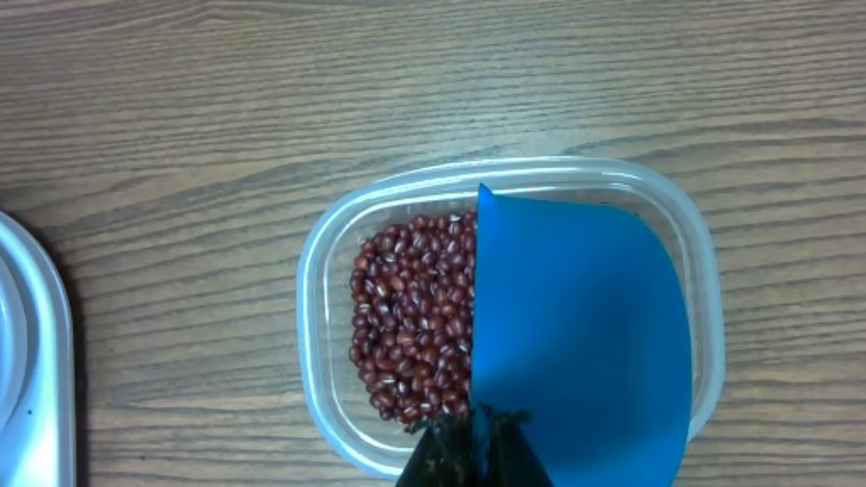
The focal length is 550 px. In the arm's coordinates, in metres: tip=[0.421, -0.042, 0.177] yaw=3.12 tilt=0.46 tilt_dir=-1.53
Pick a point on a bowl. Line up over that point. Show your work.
Bowl: pixel (616, 184)
Where the gripper would land: (501, 324)
Gap right in the image: about 0.045 m
Gap up in the image: about 0.061 m
Image right, in the arm's axes = (cos(yaw), sin(yaw)) = (cos(3.12), sin(3.12)) = (-1.000, 0.022)
Image up, in the arm's axes = (-sin(yaw), cos(yaw)) = (-0.022, -1.000)
Move = gap right * image right + gap up * image up = 0.045 * (-1.000, 0.022) + 0.061 * (-0.022, -1.000) = (-0.046, -0.060) m
Goal = tip + move = (0.421, -0.042) + (-0.046, -0.060) = (0.375, -0.102) m
Distance to move = sqrt((-0.046)^2 + (-0.060)^2) = 0.076 m
Already lined up (within 0.02 m)? 0.076 >= 0.02, so no
